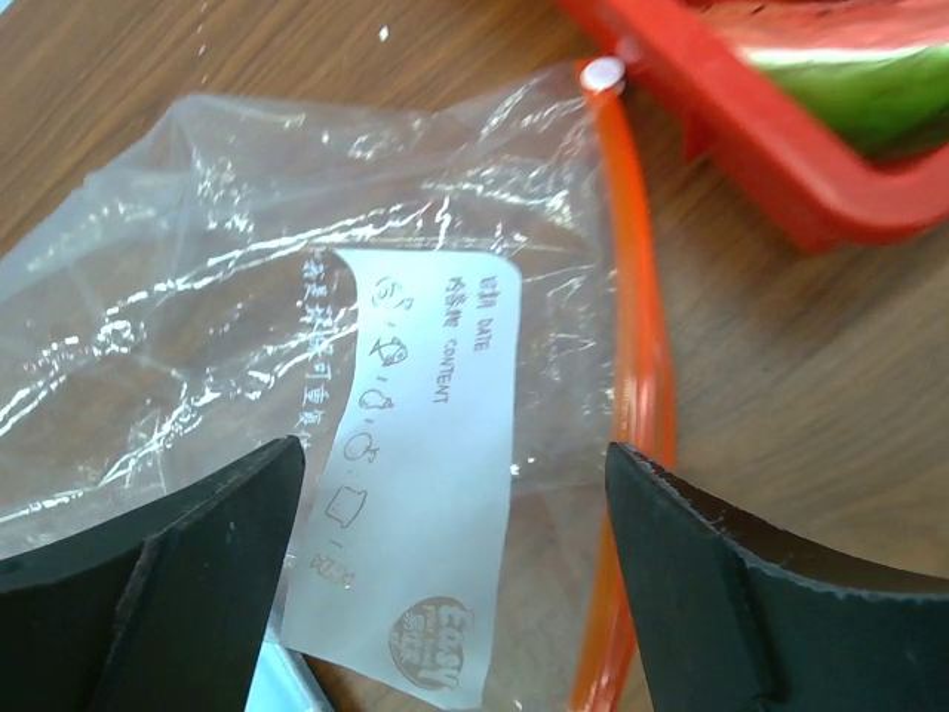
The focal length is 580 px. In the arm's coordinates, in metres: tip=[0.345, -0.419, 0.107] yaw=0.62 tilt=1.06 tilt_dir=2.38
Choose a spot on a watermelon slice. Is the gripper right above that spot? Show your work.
Watermelon slice: pixel (865, 63)
Going straight down, the gripper lands at: (458, 456)
Offset right in the image ~ 0.116 m
Offset up in the image ~ 0.116 m
Image right, in the arm's axes = (cos(yaw), sin(yaw)) = (cos(0.62), sin(0.62)) = (0.814, 0.581)
Image up, in the arm's axes = (-sin(yaw), cos(yaw)) = (-0.581, 0.814)
Move = offset right * image right + offset up * image up = 0.116 * (0.814, 0.581) + 0.116 * (-0.581, 0.814) = (0.027, 0.162) m
Target = tip + move = (0.345, -0.419) + (0.027, 0.162) = (0.372, -0.257) m
Length of the move = sqrt(0.027**2 + 0.162**2) = 0.164 m
Lined up (within 0.02 m)? 0.164 >= 0.02, so no
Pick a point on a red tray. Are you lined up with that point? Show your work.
Red tray: pixel (832, 199)
Going straight down, the gripper lands at: (458, 456)
Offset right in the image ~ 0.095 m
Offset up in the image ~ 0.061 m
Image right, in the arm's axes = (cos(yaw), sin(yaw)) = (cos(0.62), sin(0.62)) = (0.814, 0.581)
Image up, in the arm's axes = (-sin(yaw), cos(yaw)) = (-0.581, 0.814)
Move = offset right * image right + offset up * image up = 0.095 * (0.814, 0.581) + 0.061 * (-0.581, 0.814) = (0.042, 0.105) m
Target = tip + move = (0.345, -0.419) + (0.042, 0.105) = (0.387, -0.314) m
Length of the move = sqrt(0.042**2 + 0.105**2) = 0.113 m
Lined up (within 0.02 m)? 0.113 >= 0.02, so no
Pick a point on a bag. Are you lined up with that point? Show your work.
Bag: pixel (226, 251)
Going straight down, the gripper lands at: (458, 456)
Offset right in the image ~ -0.150 m
Offset up in the image ~ 0.102 m
Image right, in the arm's axes = (cos(yaw), sin(yaw)) = (cos(0.62), sin(0.62)) = (0.814, 0.581)
Image up, in the arm's axes = (-sin(yaw), cos(yaw)) = (-0.581, 0.814)
Move = offset right * image right + offset up * image up = -0.150 * (0.814, 0.581) + 0.102 * (-0.581, 0.814) = (-0.181, -0.004) m
Target = tip + move = (0.345, -0.419) + (-0.181, -0.004) = (0.164, -0.423) m
Length of the move = sqrt((-0.181)**2 + (-0.004)**2) = 0.181 m
Lined up (within 0.02 m)? 0.181 >= 0.02, so no
